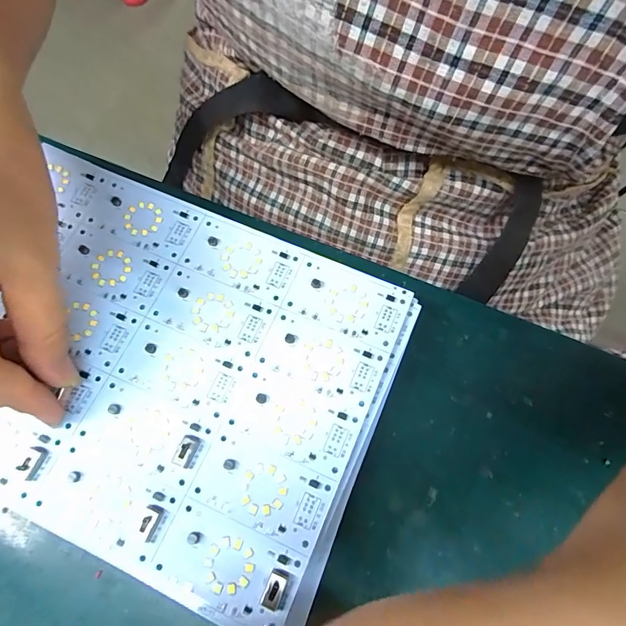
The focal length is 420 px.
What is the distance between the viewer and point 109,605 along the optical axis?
189mm

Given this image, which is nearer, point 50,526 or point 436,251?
point 50,526

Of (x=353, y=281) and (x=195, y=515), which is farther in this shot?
(x=353, y=281)

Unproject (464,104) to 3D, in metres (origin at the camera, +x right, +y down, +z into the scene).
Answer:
(0.058, -0.080, 0.162)

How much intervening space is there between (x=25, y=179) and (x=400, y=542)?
0.725 ft

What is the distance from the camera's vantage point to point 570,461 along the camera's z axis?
0.21 meters

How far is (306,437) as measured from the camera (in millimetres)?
192

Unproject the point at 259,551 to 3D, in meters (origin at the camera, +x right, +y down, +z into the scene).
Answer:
(-0.022, 0.100, 0.177)

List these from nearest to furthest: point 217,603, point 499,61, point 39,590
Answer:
point 499,61, point 217,603, point 39,590

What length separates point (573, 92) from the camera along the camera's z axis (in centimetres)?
14.9

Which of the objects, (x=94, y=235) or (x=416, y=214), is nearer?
(x=94, y=235)

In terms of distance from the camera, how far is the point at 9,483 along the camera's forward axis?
18.5 centimetres

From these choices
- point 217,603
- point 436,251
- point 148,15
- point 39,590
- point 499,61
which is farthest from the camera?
point 148,15

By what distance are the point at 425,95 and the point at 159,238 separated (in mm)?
148

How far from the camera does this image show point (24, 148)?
159 mm

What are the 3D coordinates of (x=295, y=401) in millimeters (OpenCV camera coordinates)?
(-8, 42, 198)

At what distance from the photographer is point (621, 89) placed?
144 millimetres

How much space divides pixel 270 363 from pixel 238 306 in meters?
0.03

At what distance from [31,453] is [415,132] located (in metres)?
0.23

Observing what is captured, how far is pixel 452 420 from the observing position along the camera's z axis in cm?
21.7

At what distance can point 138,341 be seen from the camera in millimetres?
208

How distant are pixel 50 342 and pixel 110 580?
4.43 inches

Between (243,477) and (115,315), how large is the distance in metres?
0.10
